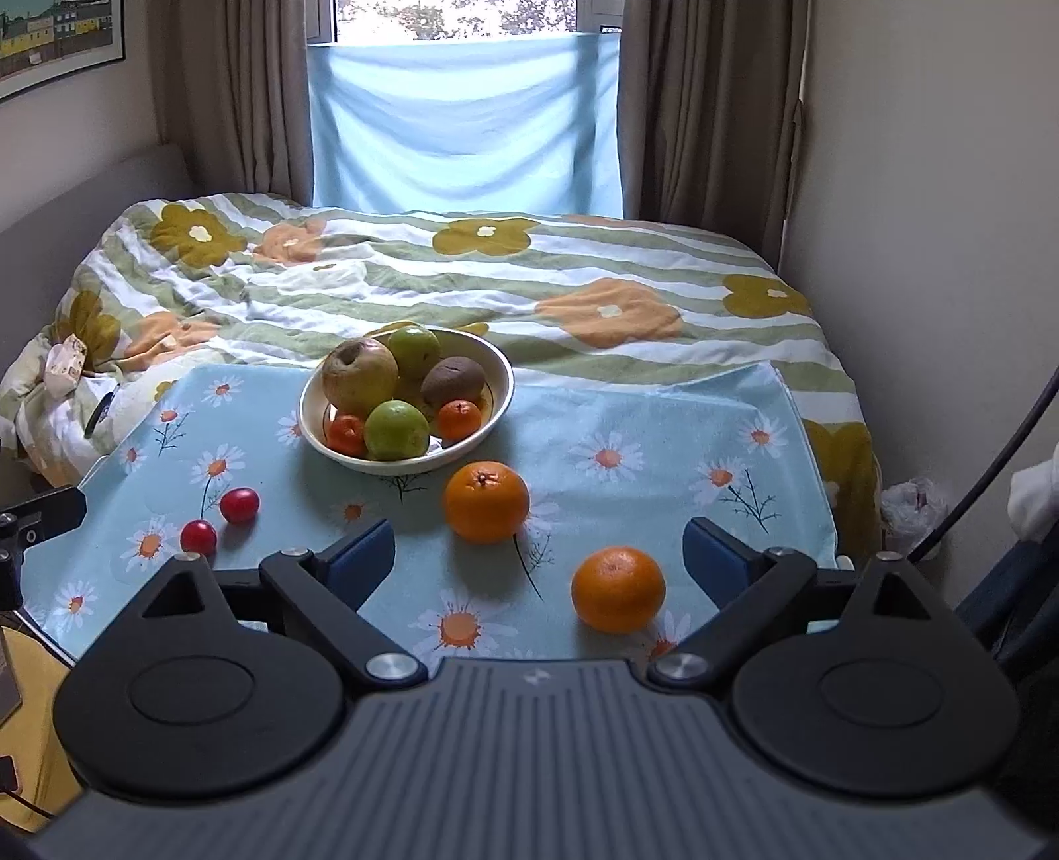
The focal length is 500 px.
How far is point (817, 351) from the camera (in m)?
0.799
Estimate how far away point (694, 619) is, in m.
0.300
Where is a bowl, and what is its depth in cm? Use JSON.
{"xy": [314, 410], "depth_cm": 43.0}
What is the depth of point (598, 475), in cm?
40.4
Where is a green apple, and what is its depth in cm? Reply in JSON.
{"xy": [395, 431], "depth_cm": 37.1}
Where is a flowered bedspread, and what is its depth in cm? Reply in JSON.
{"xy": [237, 279], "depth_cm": 109.6}
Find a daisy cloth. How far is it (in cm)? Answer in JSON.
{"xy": [612, 467], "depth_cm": 40.9}
